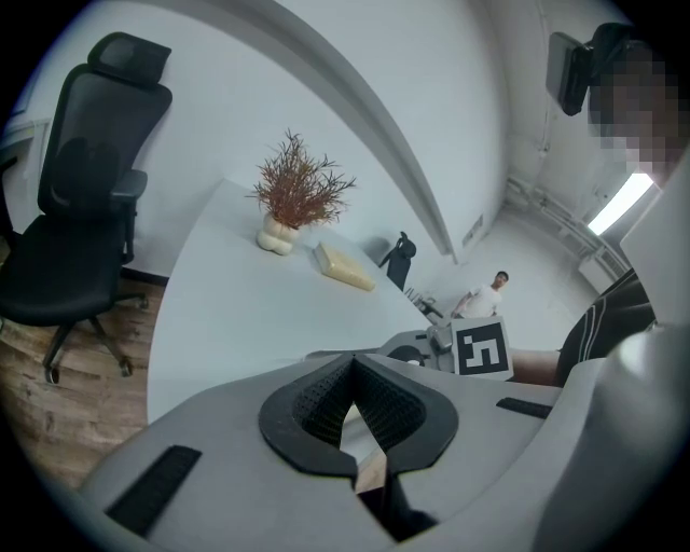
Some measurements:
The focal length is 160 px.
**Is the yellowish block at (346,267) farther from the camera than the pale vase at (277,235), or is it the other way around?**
The yellowish block

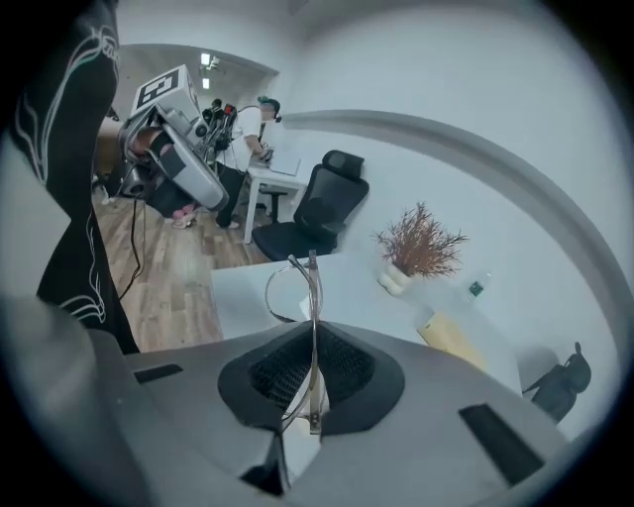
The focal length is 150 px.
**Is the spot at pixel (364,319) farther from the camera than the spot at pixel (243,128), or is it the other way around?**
The spot at pixel (243,128)

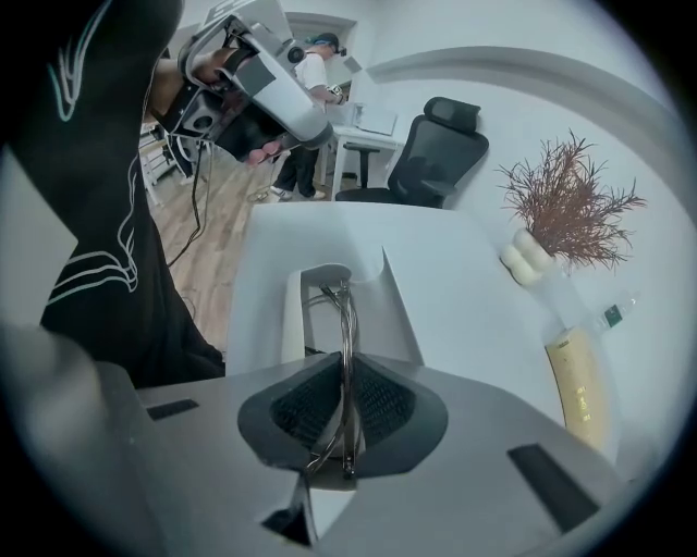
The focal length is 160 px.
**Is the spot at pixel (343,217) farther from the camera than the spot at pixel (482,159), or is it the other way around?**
The spot at pixel (482,159)

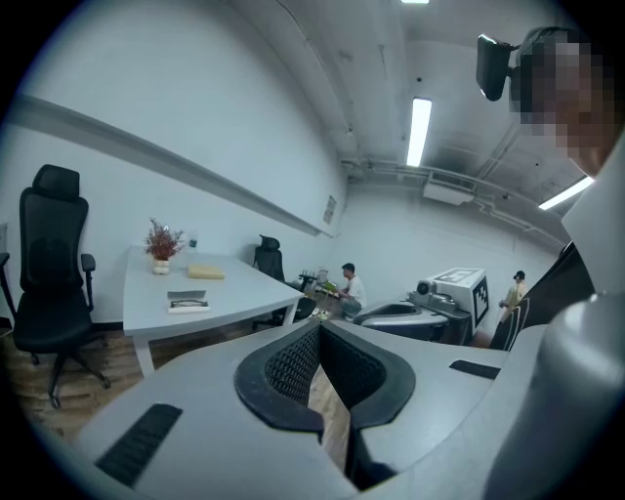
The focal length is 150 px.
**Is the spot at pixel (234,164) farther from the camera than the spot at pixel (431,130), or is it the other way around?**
The spot at pixel (431,130)

